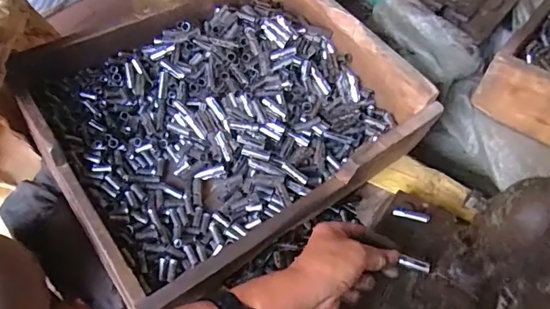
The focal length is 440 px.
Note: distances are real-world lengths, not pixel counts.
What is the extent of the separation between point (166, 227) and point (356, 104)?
1.032 feet

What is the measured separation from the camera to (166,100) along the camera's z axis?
0.601 meters

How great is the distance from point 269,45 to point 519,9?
0.527m

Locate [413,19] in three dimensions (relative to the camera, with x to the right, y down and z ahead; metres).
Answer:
(0.215, -0.214, 0.724)

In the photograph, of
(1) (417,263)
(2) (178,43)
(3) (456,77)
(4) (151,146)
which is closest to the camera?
(1) (417,263)

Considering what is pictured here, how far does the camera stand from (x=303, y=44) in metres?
0.637

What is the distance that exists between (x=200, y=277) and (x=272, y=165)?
0.590 feet

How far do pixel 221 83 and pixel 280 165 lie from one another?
0.140 metres

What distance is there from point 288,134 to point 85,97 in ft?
0.906

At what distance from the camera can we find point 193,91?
0.610m

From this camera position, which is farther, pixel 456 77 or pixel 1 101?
pixel 456 77

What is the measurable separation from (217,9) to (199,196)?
0.287 metres

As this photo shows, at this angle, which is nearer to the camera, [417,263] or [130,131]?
[417,263]

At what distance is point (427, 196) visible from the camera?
63.7cm

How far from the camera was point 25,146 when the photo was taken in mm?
557

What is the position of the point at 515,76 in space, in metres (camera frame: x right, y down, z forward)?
(0.326, -0.109, 0.655)

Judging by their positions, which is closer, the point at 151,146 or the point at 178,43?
the point at 151,146

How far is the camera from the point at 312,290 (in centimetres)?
39.1

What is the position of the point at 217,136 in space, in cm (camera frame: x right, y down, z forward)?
(-7.6, -2.4, 57.4)

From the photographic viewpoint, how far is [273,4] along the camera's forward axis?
2.288 feet

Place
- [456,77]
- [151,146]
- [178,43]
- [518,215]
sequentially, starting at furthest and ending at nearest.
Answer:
[456,77]
[178,43]
[151,146]
[518,215]

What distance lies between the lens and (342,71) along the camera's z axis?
2.122ft

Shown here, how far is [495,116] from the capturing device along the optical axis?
0.700 metres
